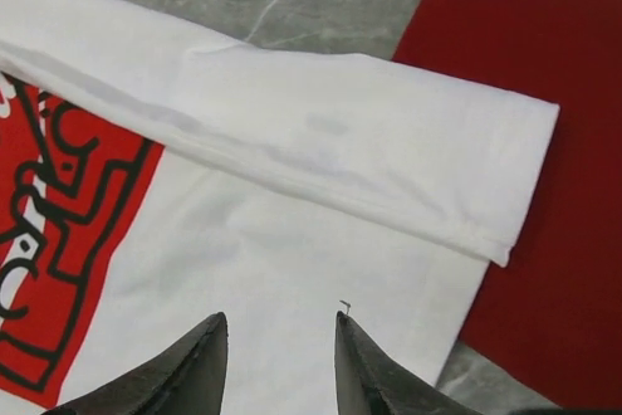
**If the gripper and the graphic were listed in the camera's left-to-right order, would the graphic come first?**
Yes

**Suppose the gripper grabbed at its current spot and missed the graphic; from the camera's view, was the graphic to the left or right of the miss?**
Left

